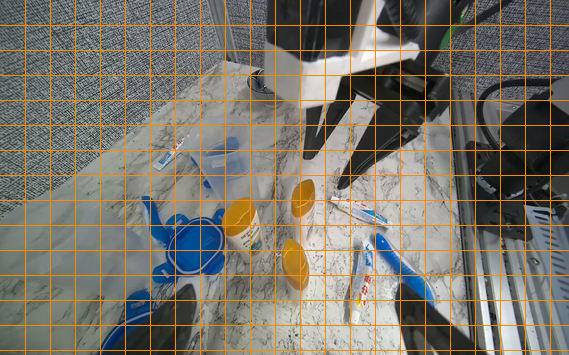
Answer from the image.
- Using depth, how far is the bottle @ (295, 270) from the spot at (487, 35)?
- 0.653 metres.
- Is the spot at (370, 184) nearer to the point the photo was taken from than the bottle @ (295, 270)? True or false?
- False.
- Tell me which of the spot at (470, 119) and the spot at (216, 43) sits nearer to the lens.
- The spot at (470, 119).
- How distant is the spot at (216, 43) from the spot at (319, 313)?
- 0.777 metres.
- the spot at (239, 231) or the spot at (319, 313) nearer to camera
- The spot at (239, 231).
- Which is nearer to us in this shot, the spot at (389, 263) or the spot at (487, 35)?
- The spot at (389, 263).
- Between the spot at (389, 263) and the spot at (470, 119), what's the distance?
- 0.421 metres.
